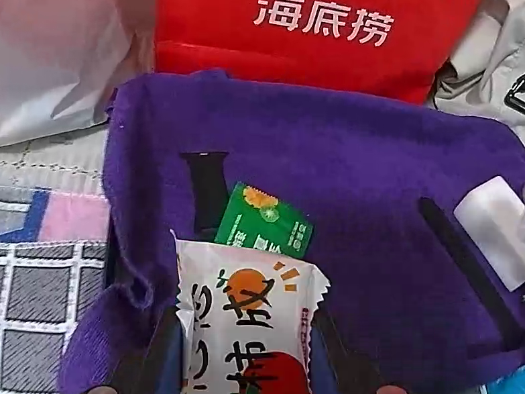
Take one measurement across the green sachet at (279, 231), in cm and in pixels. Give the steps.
Physical size: about 5.6 cm
Edges: (224, 210), (310, 243)
Apparent size = sqrt((310 - 224)^2 + (243 - 210)^2) = 92 px
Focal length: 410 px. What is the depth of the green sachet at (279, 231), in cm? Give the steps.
Depth = focal length * physical size / apparent size = 410 * 5.6 / 92 = 25.0 cm
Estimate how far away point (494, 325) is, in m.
0.247
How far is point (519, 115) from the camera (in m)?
0.309
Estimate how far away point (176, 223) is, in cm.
24.4
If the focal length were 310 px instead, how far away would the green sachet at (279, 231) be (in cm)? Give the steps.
Depth = focal length * physical size / apparent size = 310 * 5.6 / 92 = 18.9 cm
